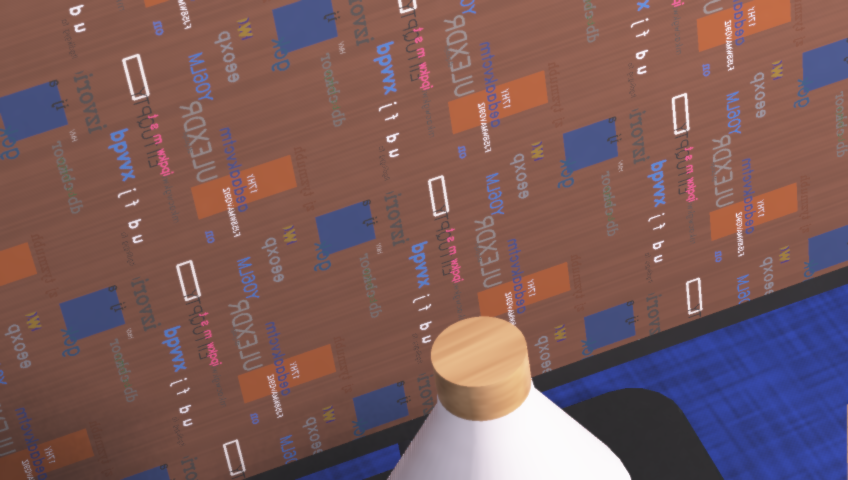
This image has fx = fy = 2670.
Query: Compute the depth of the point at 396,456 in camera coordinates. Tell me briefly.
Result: From the lens, the point at 396,456 is about 122.1 centimeters away.
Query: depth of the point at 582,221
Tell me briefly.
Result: The distance between the lens and the point at 582,221 is 101.7 centimeters.
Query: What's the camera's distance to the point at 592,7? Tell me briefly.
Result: The point at 592,7 lies at roughly 95.1 centimeters from the camera.
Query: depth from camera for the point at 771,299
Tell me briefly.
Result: From the viewpoint of this photo, the point at 771,299 is 108.4 centimeters away.
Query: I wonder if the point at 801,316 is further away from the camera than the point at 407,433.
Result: Yes.
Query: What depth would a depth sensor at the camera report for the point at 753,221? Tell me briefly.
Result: From the lens, the point at 753,221 is about 105.0 centimeters away.
